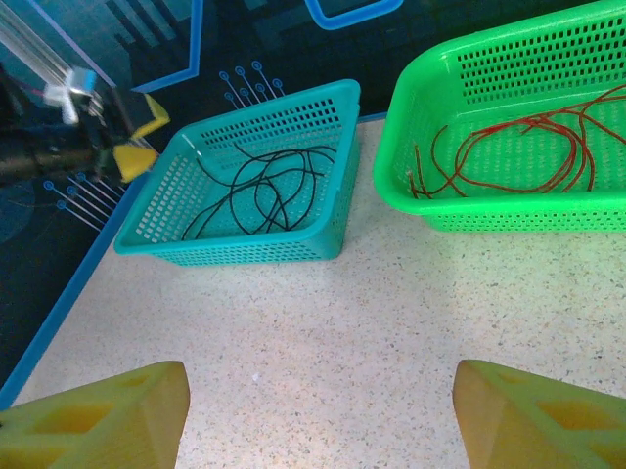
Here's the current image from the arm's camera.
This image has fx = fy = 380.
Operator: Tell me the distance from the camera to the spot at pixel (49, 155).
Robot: roughly 42.2cm
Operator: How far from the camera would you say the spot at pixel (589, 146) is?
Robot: roughly 41.5cm
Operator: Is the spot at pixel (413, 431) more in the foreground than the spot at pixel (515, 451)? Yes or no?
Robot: no
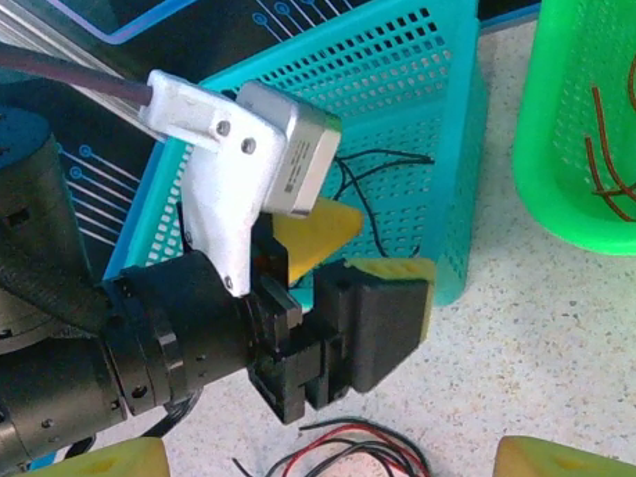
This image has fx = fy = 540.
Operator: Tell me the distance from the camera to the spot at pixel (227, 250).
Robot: roughly 21.2cm
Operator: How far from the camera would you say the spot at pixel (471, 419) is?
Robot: roughly 35.6cm
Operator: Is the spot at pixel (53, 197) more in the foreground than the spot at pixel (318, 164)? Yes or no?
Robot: yes
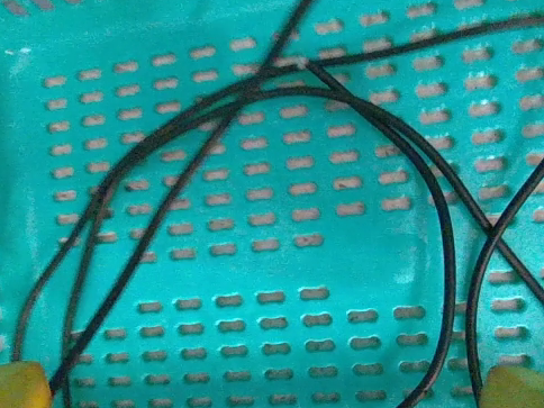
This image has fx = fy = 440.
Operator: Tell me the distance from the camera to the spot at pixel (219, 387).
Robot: roughly 15.2cm
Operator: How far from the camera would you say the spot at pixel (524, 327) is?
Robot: roughly 13.9cm
